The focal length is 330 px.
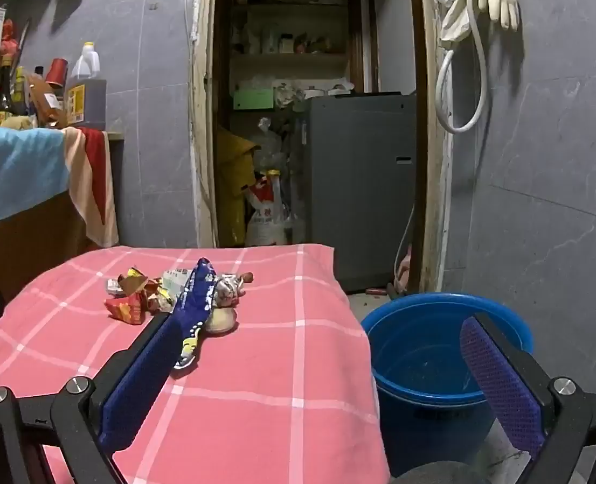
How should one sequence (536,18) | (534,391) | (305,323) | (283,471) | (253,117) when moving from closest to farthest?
1. (534,391)
2. (283,471)
3. (305,323)
4. (536,18)
5. (253,117)

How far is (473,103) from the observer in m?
0.842

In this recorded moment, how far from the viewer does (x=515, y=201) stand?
0.748m

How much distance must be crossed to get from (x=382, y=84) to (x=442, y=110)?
3.746 feet

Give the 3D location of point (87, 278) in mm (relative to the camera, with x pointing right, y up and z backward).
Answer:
(-328, -62, -439)

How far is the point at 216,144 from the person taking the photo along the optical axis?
98.7 cm

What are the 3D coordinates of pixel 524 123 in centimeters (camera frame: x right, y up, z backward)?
(58.2, 29.9, -66.7)

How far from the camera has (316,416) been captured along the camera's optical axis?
0.241 meters

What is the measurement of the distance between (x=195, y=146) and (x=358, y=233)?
2.522 feet

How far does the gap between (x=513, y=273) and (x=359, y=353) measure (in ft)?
2.290

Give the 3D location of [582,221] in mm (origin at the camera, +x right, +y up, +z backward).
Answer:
(608, 32, -515)

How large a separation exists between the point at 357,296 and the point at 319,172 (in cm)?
57.9

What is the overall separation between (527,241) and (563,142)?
0.281 metres

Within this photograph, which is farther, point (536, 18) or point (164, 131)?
point (164, 131)

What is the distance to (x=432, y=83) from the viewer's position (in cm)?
87.5

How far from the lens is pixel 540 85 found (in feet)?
1.888

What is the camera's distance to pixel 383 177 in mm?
1308

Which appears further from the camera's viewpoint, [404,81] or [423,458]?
[404,81]

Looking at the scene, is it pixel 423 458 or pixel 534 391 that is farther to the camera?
pixel 423 458

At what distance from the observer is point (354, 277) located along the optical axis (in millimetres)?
1433

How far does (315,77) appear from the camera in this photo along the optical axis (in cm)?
200.9

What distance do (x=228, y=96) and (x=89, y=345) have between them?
1.940 meters

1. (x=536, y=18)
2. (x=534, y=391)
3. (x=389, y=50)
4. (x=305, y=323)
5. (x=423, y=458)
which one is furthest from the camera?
(x=389, y=50)
